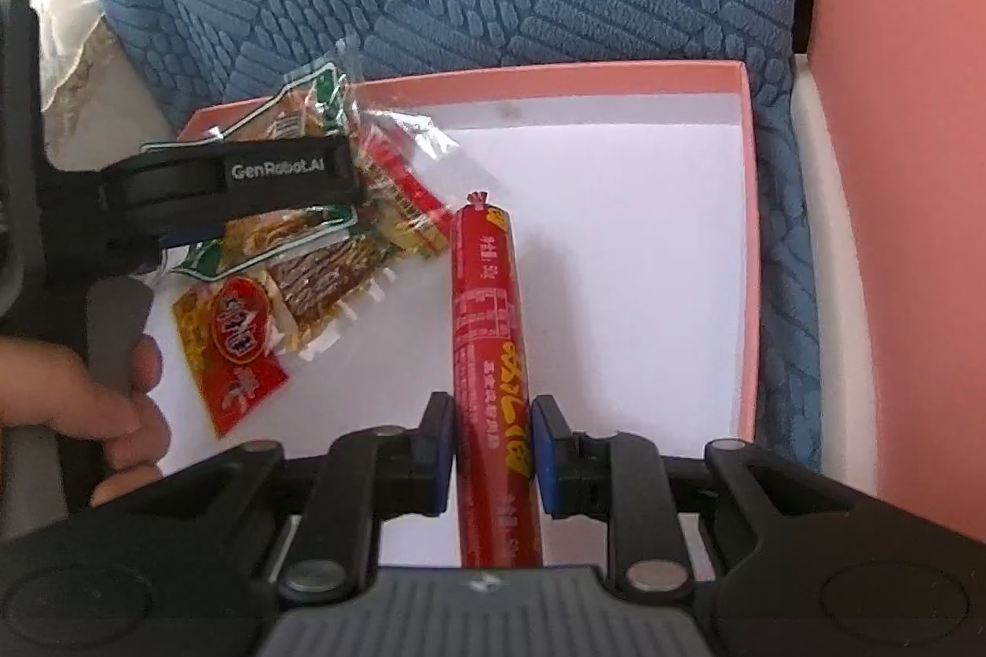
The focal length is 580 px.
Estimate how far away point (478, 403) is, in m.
0.127
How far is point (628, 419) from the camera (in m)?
0.175
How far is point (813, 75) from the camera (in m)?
0.215
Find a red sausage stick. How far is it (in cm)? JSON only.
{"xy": [498, 497], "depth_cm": 11.5}
